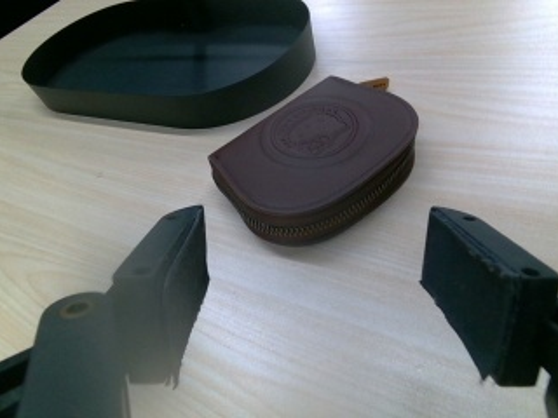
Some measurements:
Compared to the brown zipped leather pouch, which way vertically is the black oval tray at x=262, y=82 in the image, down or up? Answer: Up
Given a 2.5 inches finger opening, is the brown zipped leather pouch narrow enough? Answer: No
